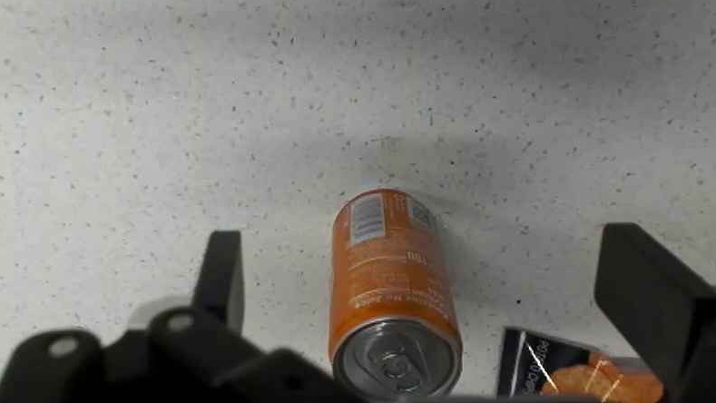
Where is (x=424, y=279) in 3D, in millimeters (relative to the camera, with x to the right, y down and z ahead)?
(28, 33, 290)

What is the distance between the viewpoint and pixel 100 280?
1.251ft

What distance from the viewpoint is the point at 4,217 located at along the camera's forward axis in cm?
35.7

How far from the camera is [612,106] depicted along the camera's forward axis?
0.337m

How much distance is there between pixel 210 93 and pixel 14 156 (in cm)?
11.3

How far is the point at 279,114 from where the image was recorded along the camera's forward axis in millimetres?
332

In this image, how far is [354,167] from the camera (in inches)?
13.74

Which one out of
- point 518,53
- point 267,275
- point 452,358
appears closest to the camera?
point 452,358

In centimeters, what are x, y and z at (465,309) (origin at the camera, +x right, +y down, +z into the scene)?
(6.3, 6.4, 40.2)

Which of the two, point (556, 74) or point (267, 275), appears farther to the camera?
point (267, 275)

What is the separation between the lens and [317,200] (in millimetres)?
358

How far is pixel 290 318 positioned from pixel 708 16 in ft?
0.876

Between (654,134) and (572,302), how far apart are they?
110mm

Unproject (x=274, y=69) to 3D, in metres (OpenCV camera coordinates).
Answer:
(-0.041, -0.065, 0.319)

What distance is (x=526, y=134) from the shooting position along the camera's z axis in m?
0.343

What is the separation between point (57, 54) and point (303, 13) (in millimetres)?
122

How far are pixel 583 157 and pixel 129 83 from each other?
23.4 cm

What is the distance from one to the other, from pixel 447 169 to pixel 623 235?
200 millimetres

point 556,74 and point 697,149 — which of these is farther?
point 697,149

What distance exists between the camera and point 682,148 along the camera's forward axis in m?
0.351

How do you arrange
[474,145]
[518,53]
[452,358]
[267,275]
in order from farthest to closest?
[267,275], [474,145], [518,53], [452,358]

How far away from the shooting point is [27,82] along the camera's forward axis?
0.316 meters

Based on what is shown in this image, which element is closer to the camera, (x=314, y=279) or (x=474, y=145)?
(x=474, y=145)
